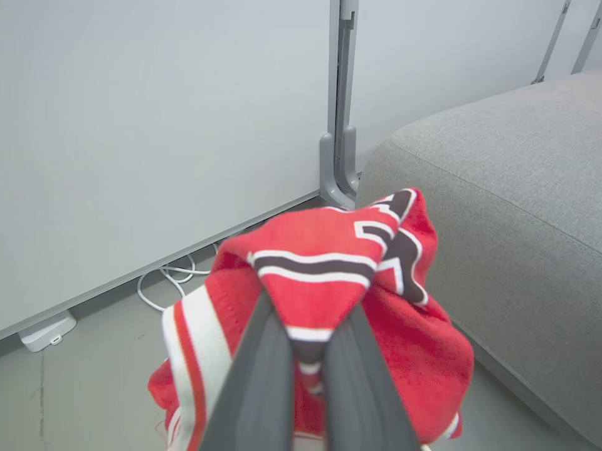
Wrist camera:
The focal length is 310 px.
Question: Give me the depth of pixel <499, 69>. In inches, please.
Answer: 40.4 in

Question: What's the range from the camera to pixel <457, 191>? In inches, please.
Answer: 16.5 in

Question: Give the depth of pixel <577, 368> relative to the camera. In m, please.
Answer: 0.328 m

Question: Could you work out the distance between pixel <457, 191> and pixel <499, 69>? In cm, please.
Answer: 93.3 cm

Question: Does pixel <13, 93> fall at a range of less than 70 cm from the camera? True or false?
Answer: true

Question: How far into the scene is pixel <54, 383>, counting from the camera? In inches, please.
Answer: 22.5 in

